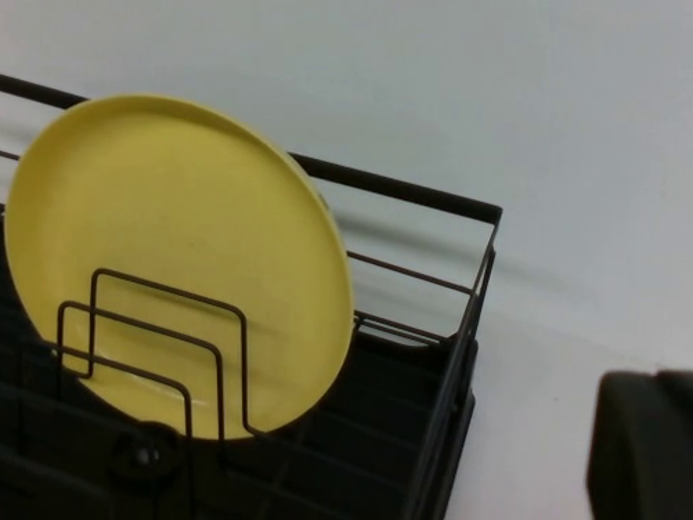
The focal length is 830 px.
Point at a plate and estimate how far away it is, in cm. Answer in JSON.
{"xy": [154, 188], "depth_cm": 45.3}
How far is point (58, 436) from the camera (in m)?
0.441
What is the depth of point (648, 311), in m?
0.553
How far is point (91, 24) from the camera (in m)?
0.616
